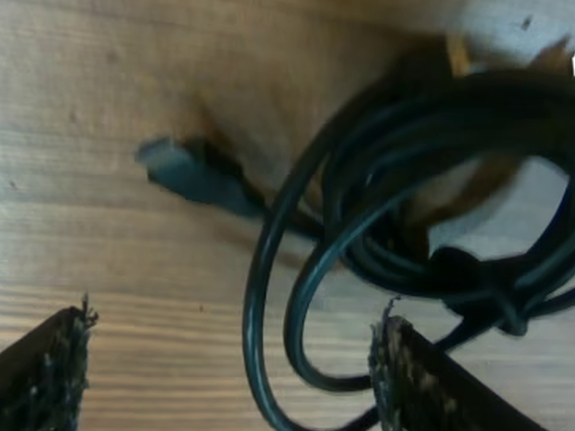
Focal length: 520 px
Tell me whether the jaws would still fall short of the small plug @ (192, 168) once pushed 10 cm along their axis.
no

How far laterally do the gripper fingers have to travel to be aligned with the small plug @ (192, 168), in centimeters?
Something like 1.3 cm left.

